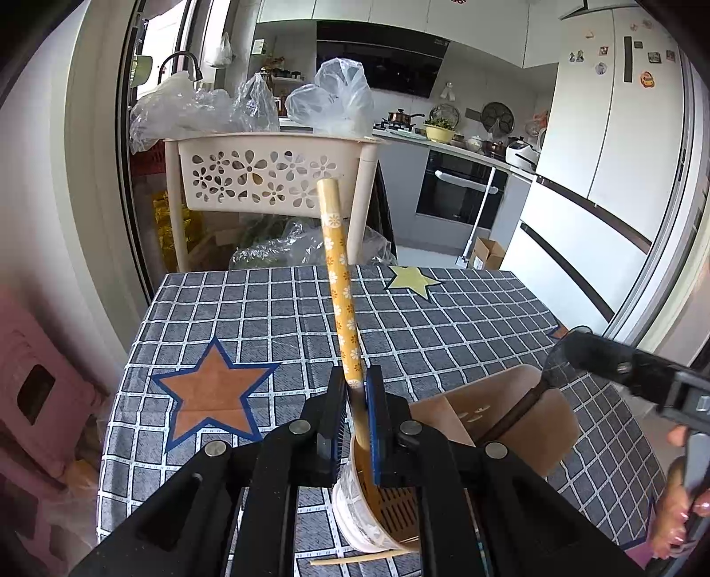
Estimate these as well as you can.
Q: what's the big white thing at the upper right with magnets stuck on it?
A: It's a refrigerator.
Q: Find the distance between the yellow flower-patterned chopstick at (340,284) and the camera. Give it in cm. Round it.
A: 10 centimetres
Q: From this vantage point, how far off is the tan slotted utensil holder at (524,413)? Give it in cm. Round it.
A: 16 centimetres
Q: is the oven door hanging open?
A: No, the oven door is shut.
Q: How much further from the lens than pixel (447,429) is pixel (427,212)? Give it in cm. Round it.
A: 158 centimetres
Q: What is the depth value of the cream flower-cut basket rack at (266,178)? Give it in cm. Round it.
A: 40 centimetres
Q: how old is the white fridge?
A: can't tell from a photo
